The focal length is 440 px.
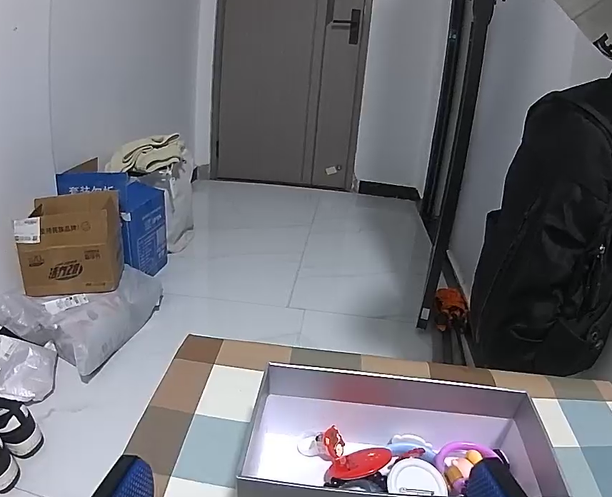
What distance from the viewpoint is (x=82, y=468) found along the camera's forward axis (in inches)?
26.91

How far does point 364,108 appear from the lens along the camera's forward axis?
94.74 inches

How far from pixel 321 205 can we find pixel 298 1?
3.915 feet

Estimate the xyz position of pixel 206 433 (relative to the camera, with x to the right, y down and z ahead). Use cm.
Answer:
(-7.2, 12.8, 28.6)

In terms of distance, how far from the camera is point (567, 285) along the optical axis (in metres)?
0.498

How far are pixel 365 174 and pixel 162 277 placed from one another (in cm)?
149.9

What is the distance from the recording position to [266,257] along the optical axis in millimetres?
1621

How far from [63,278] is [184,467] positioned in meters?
0.924

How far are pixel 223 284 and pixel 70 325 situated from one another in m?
0.562

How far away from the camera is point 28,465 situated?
0.660 metres

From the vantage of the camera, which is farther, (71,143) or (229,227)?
(229,227)

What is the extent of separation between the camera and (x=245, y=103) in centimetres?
245.9

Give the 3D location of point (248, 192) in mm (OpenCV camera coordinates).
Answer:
(-309, -313, 2397)

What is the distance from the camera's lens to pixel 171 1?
1814 mm

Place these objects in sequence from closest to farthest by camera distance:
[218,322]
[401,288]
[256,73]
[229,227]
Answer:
[218,322] < [401,288] < [229,227] < [256,73]

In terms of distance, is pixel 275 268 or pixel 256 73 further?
pixel 256 73

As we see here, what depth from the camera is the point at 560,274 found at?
499 mm

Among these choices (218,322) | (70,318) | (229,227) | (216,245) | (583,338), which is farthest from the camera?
(229,227)

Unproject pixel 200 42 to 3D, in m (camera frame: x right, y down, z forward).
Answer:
(-0.586, -1.211, 2.291)

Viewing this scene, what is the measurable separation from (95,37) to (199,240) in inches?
35.59

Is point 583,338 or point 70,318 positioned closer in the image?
point 583,338

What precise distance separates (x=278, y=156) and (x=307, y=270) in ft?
3.975

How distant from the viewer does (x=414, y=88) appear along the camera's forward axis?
2326mm
